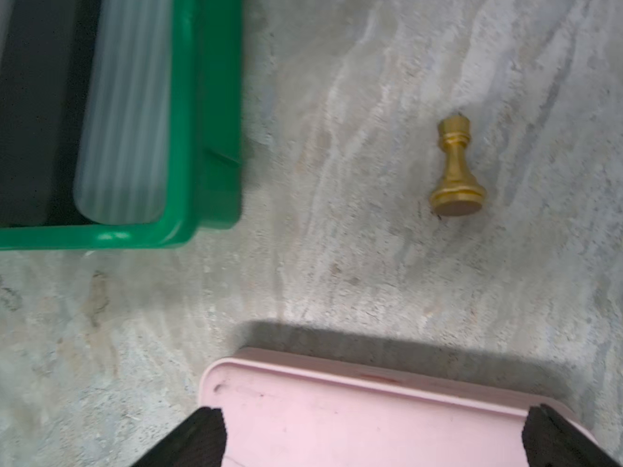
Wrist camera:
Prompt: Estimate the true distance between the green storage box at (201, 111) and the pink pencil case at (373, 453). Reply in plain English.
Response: ~19.1 centimeters

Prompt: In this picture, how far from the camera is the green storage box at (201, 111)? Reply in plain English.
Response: Maybe 16.8 centimeters.

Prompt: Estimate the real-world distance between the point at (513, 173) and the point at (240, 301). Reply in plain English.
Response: roughly 17.5 centimeters

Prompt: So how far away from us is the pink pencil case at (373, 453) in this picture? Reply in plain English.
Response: I'd say 17.1 centimeters.

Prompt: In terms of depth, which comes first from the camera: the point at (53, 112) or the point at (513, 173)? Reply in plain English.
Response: the point at (513, 173)

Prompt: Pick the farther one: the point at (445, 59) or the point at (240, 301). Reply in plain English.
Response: The point at (240, 301) sits farther back.

